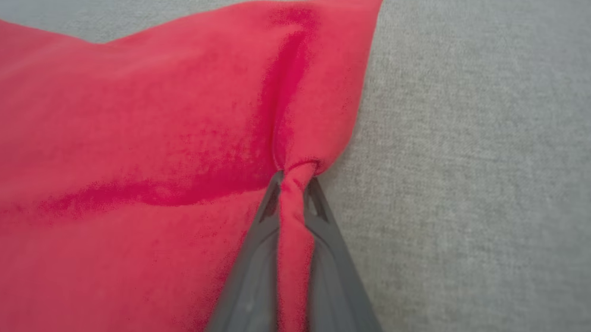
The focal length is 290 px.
which is nearer, the spot at [583, 159] or the spot at [16, 12]
Reply in plain English. Answer: The spot at [583, 159] is the nearer one.
Who is nearer to the camera, the spot at [159, 19] or the spot at [151, 288]? Reply in plain English. Answer: Looks like the spot at [151, 288].
How far is the spot at [556, 289] from me, looking through this camera? Reply in plain English. Answer: Roughly 8.0 cm.
I'd like the distance from the camera to the spot at [582, 219]. Reply in plain English. Answer: Depth: 8.9 cm.
Distance of the spot at [414, 207] from the lens? Reply in plain English. Answer: Around 9.8 cm.
distance the spot at [151, 288] and the spot at [159, 19]
Reply in plain English. Answer: Around 17.0 cm, point to point.
